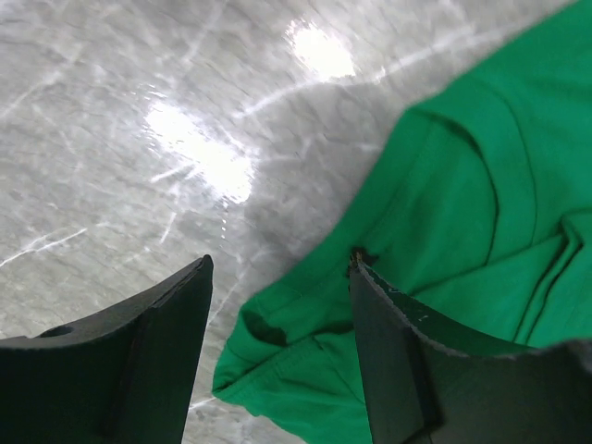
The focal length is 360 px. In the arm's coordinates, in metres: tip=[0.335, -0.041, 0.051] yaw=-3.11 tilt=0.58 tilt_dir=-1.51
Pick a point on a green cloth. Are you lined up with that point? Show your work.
Green cloth: pixel (472, 207)
Where the gripper would land: (285, 235)
Error right in the image ≈ 0.091 m
Error up in the image ≈ 0.018 m
Image right, in the arm's axes = (cos(yaw), sin(yaw)) = (cos(-3.11), sin(-3.11)) = (-1.000, -0.032)
Image up, in the arm's axes = (-sin(yaw), cos(yaw)) = (0.032, -1.000)
Move = error right × image right + error up × image up = 0.091 × (-1.000, -0.032) + 0.018 × (0.032, -1.000) = (-0.090, -0.021) m
Goal = tip + move = (0.335, -0.041) + (-0.090, -0.021) = (0.245, -0.062) m
Length of the move = √((-0.090)² + (-0.021)²) = 0.092 m
Lined up (within 0.02 m)? 0.092 ≥ 0.02, so no
